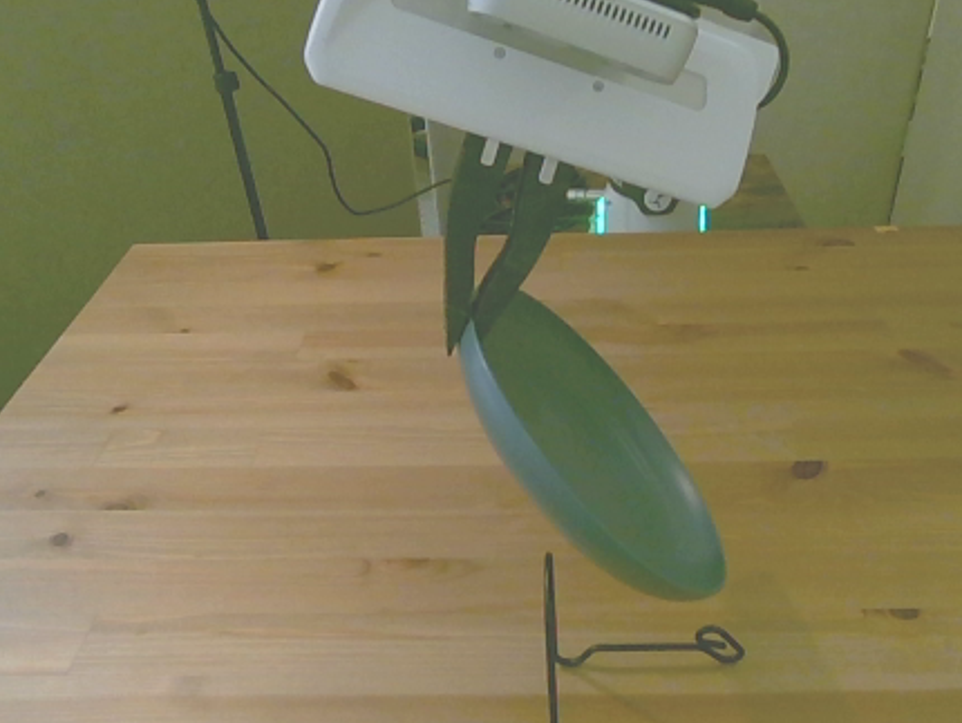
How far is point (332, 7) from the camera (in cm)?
35.6
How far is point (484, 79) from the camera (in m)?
0.37
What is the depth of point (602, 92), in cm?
38.1
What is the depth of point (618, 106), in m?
0.38
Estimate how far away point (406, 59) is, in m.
0.37
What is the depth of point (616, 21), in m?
0.38
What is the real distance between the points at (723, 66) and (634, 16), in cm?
4.6
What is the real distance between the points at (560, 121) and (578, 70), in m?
0.02
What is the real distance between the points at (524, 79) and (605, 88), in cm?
3.6
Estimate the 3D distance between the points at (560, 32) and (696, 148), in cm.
8.0
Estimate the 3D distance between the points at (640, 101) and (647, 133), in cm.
1.4
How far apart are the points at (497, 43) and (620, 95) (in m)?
0.06
